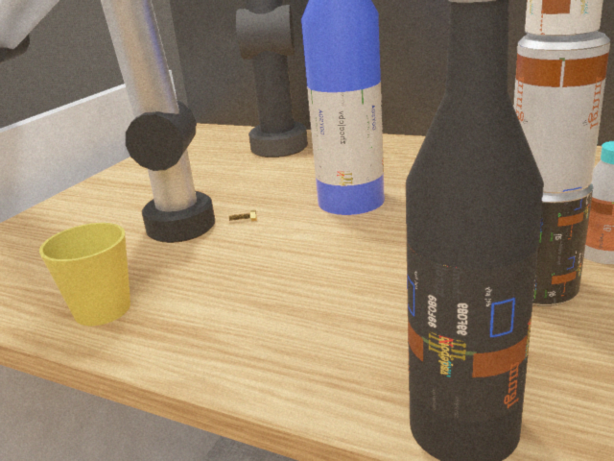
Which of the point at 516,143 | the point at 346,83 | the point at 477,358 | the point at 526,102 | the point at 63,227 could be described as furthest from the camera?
the point at 63,227

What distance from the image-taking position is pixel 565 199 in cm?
49.1

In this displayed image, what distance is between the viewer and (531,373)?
1.527 ft

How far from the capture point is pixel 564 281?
1.727 ft

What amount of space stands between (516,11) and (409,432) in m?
0.671

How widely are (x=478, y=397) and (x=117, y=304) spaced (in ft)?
1.185

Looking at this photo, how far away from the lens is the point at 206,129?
115.5cm

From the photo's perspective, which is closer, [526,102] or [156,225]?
[526,102]

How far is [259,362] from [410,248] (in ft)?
0.690

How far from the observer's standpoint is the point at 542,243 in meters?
0.510

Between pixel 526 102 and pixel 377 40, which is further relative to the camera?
pixel 377 40

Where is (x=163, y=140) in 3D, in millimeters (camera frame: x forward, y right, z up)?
(672, -161, 101)

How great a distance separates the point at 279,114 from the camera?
0.958 metres

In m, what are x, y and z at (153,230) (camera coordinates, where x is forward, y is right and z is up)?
(0.721, -0.184, 0.001)

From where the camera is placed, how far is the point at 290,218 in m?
0.758

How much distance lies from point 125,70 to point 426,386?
1.558 ft

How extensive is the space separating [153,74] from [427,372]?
0.453 meters

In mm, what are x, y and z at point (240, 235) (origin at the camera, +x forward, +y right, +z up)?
(727, -81, -6)

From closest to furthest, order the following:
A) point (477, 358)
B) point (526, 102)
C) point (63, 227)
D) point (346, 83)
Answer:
point (477, 358)
point (526, 102)
point (346, 83)
point (63, 227)

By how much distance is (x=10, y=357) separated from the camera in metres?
0.569

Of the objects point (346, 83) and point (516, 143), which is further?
point (346, 83)

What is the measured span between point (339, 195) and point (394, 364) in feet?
0.978

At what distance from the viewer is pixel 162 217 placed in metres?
0.711
